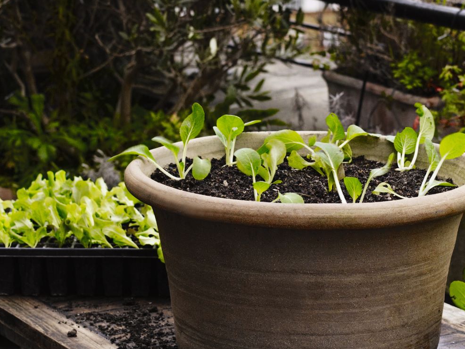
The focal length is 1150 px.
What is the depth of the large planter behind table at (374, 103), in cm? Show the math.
Endpoints: (322, 76), (441, 106)
Actual span ≈ 38.8 cm
Span in pixels = √((441 - 322)² + (106 - 76)²) = 123 px
Distance = focal length · actual span / span in pixels = 1150 · 38.8 / 123 = 362.8 cm
